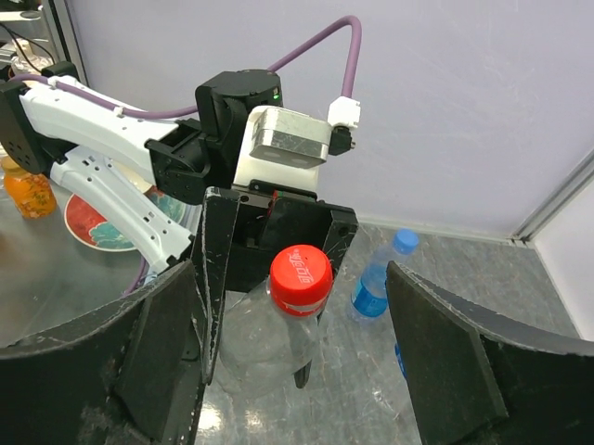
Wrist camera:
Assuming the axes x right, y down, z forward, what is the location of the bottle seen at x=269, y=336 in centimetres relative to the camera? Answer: (-1.4, 6.3, 20.1)
